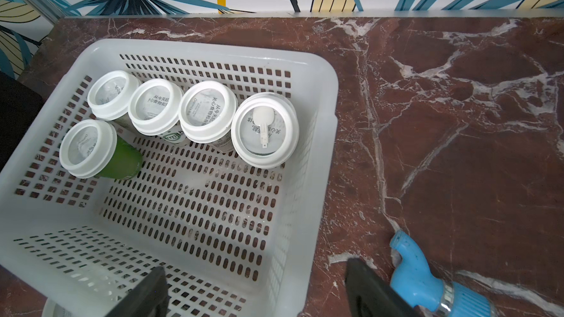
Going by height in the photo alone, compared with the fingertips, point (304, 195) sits higher.
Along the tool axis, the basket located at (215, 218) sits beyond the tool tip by 14.8 cm.
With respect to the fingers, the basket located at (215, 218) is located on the left.
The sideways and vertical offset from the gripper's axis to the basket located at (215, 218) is 5.4 cm to the left and 11.4 cm down.
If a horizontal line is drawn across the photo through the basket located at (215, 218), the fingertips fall below it.
